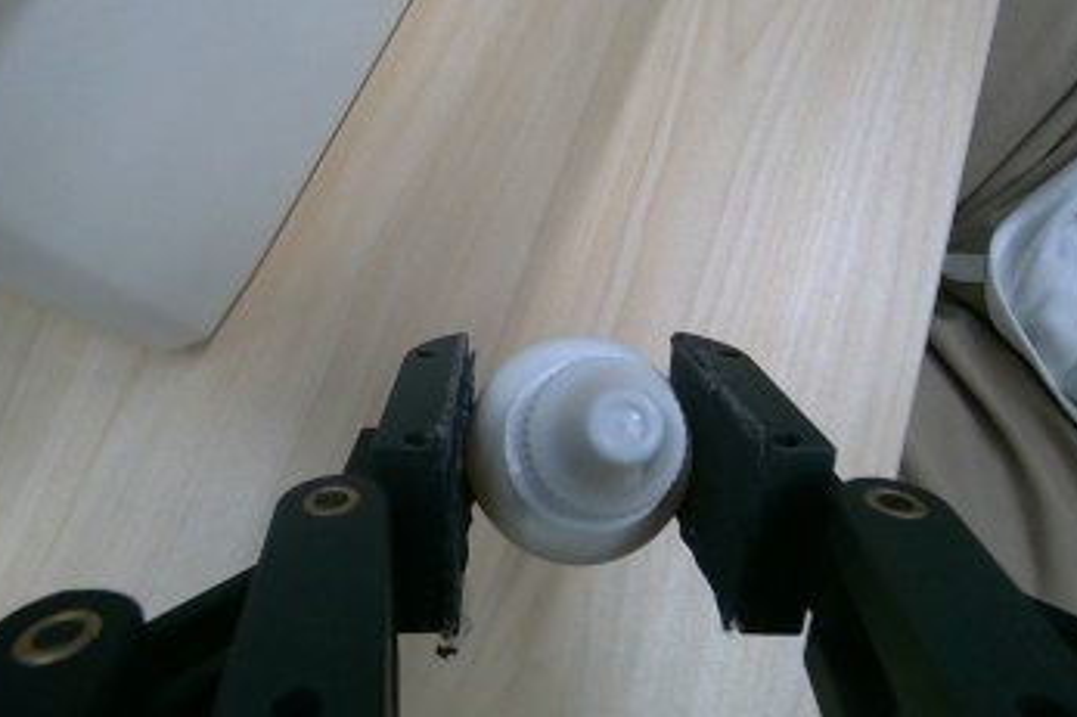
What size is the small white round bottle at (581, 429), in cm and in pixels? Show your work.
Real size ≈ 2.9 cm
Edges: (581, 339), (581, 563)
Size in the image = 563 - 339 = 224 px
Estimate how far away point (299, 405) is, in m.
0.17
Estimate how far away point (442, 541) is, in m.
0.08
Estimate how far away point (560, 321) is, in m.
0.18
